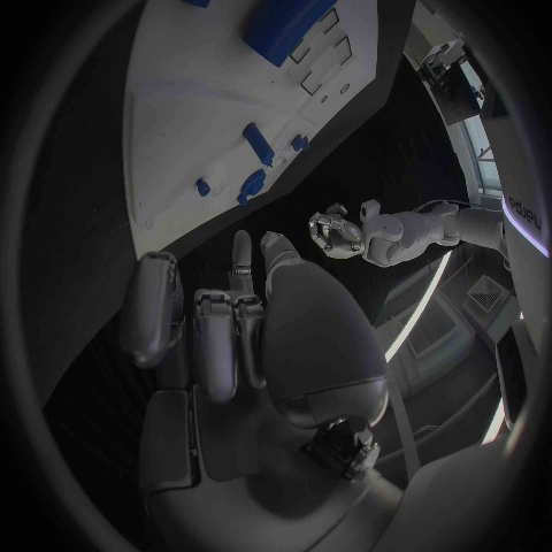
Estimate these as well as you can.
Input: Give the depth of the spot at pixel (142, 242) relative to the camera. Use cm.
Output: 17.2 centimeters
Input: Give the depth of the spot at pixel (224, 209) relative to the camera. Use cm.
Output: 34.2 centimeters
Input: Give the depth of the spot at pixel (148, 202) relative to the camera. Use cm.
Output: 11.8 centimeters
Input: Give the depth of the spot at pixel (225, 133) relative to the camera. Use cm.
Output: 12.8 centimeters
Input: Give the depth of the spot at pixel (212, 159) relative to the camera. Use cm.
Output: 14.6 centimeters
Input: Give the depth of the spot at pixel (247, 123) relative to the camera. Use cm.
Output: 13.7 centimeters
